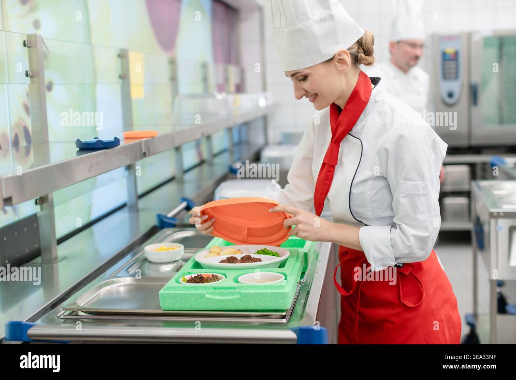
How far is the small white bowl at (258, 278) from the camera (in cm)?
153.7
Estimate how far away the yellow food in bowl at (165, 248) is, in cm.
200.8
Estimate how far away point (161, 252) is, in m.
1.958
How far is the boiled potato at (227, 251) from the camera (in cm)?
179.3
